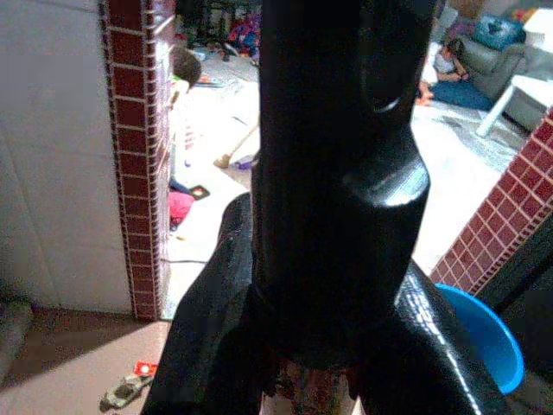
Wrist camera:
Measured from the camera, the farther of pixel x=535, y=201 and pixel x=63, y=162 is pixel x=535, y=201.
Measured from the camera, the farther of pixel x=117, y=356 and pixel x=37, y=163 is pixel x=117, y=356.
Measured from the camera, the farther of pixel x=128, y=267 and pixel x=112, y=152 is pixel x=128, y=267.
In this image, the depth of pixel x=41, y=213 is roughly 702mm.
